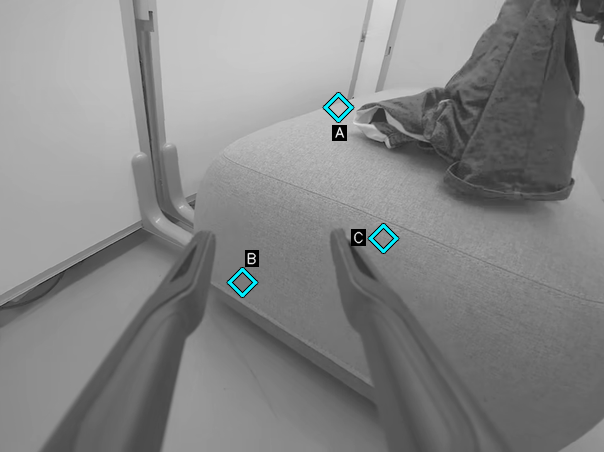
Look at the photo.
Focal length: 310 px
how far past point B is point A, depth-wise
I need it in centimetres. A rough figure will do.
19cm.

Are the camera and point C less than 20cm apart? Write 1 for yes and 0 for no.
0

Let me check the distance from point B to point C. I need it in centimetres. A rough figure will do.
24cm.

